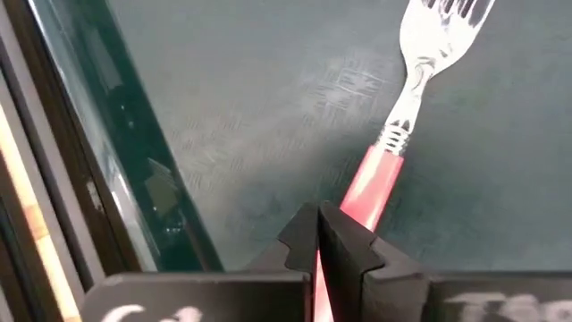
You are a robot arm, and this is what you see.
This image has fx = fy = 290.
Is distance camera to the tray at pixel [223, 106] smaller than 260 mm?
Yes
From where this photo was taken, how far away is the wooden desk at pixel [21, 223]?
Around 145 mm
Looking at this photo, what's the depth of the surface at [83, 266]?
Around 126 mm
Range to the fork at pixel [407, 102]?
Around 119 mm
What is the distance between the camera and the surface at [340, 28]?
Around 123 mm
Estimate the distance from the camera to the surface at [130, 127].
Around 140 mm
